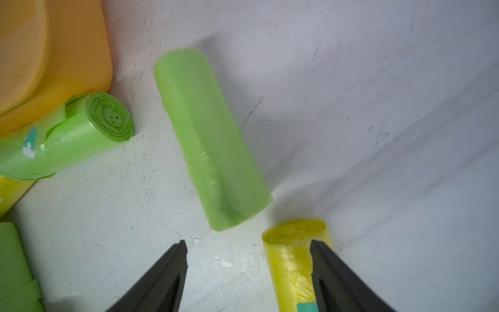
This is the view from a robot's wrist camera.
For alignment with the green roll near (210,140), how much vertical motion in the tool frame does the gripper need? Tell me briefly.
Shift 3.7 centimeters up to line up.
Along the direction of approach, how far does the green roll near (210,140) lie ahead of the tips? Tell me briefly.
5.9 centimeters ahead.
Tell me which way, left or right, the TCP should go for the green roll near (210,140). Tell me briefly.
My answer: left.
